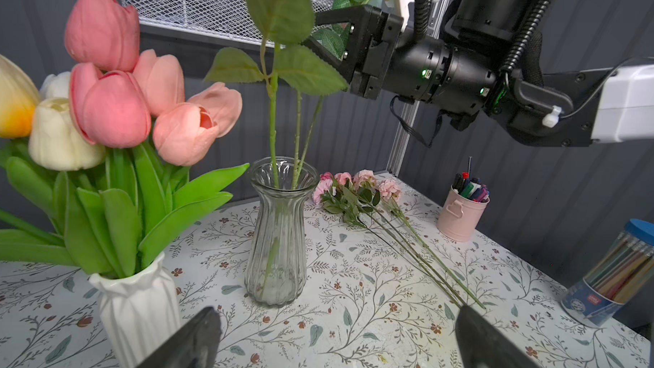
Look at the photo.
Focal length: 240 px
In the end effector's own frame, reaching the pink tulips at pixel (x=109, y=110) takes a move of 12.7 cm left, 6.0 cm up and 7.5 cm forward.
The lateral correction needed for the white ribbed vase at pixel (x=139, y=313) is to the left.
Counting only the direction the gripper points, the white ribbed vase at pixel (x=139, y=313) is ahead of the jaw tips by 7.9 cm.
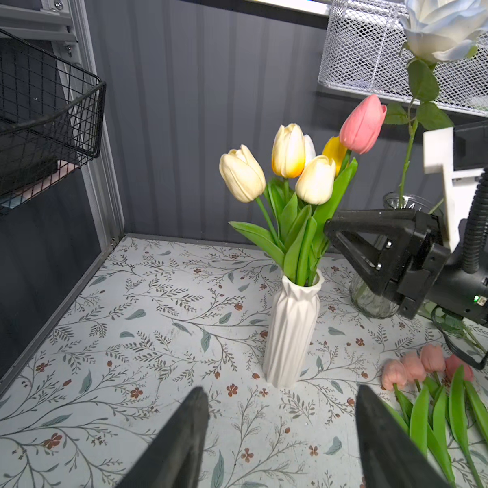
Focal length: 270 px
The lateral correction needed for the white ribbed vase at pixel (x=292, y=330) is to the right.
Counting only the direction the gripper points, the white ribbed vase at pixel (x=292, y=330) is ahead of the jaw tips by 19.2 cm.
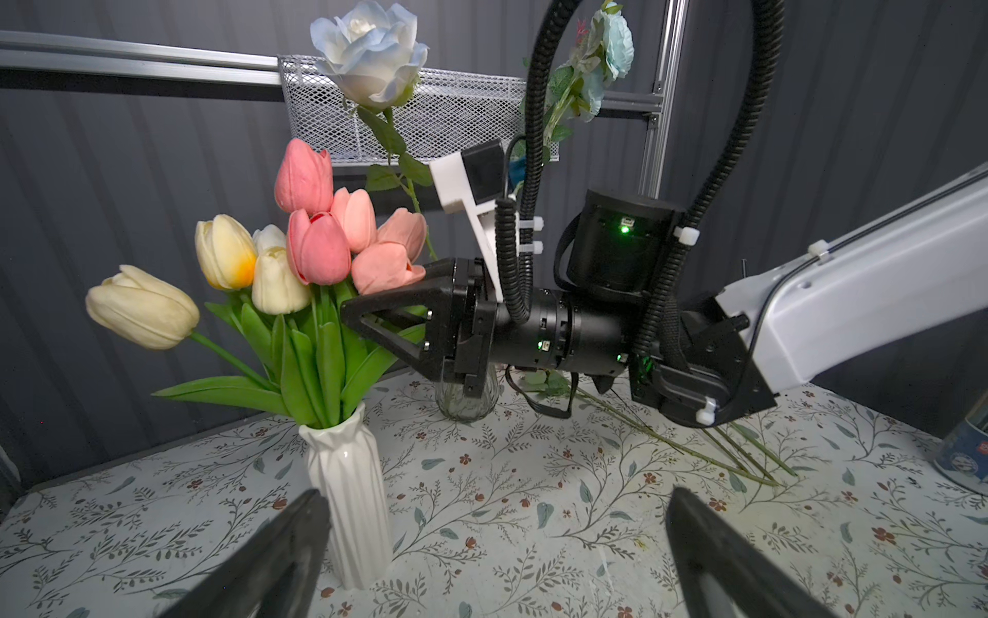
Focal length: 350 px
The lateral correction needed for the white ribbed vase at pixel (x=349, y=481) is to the left.
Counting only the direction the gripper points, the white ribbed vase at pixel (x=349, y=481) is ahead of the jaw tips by 13.3 cm.
